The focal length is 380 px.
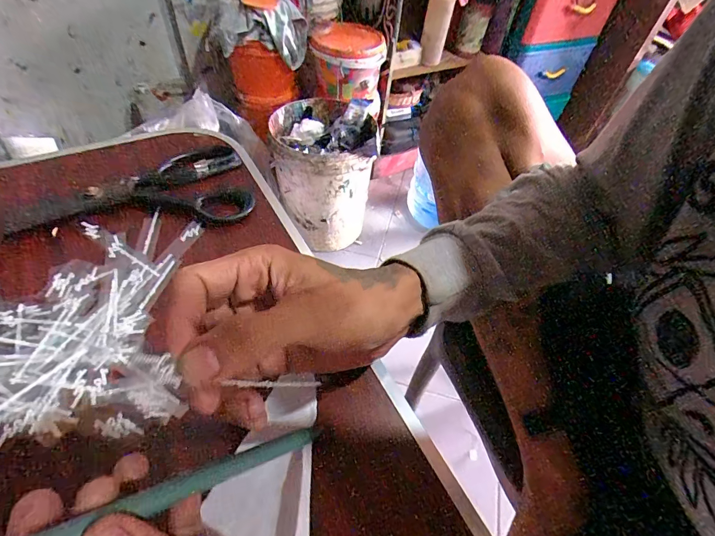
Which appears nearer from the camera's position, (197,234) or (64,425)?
(64,425)

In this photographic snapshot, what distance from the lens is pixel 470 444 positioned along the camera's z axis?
87.3 centimetres

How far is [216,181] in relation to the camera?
1.197 ft

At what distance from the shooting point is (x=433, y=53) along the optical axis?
1.18 meters

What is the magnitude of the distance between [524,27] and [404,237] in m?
0.72

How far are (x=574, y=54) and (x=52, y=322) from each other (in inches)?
61.00

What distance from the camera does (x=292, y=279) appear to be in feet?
0.66

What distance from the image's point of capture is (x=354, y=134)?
106.7cm

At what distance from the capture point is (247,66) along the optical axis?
3.419 feet

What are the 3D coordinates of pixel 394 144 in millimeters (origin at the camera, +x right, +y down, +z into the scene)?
(131, -440, 1339)

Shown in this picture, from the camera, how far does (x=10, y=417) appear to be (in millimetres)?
223

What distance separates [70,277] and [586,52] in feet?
5.11

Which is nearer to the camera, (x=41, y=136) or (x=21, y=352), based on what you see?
(x=21, y=352)

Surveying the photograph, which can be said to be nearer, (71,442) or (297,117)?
(71,442)

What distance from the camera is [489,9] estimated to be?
112.4 cm

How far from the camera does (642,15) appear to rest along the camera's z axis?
47.04 inches

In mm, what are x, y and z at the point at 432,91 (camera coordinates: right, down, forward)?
(266, -626, 1333)

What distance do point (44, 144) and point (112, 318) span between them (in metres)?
1.13

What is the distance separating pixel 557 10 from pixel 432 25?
376mm

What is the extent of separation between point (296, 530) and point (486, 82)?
15.14 inches

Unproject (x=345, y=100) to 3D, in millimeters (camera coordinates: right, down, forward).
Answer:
(-34, -489, 1098)

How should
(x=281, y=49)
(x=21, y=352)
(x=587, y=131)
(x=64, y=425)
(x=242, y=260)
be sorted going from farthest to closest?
(x=587, y=131) → (x=281, y=49) → (x=21, y=352) → (x=64, y=425) → (x=242, y=260)

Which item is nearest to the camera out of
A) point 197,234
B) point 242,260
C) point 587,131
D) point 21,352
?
point 242,260
